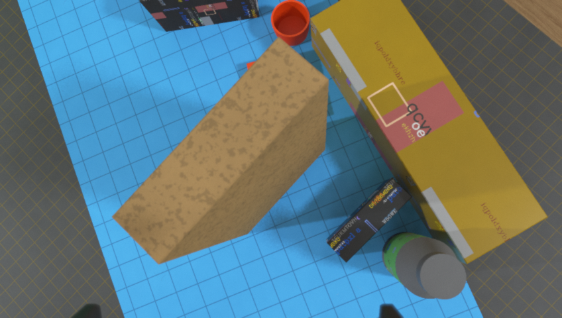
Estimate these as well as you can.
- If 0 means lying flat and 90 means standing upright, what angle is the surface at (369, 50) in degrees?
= 0
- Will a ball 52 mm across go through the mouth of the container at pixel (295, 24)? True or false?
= False.
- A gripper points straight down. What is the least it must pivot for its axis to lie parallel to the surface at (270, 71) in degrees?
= 90
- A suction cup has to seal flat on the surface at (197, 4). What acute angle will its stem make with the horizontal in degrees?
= 0
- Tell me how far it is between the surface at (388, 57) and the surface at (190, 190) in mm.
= 242
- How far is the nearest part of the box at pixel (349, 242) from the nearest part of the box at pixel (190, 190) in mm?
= 61
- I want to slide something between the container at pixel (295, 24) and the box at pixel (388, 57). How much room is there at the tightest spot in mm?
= 8
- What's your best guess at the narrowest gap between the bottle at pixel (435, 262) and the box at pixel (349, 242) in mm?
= 18
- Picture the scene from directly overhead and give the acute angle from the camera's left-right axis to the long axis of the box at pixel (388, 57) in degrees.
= 60
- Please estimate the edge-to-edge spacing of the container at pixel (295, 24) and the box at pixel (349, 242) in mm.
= 164
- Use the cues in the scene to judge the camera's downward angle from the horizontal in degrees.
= 82
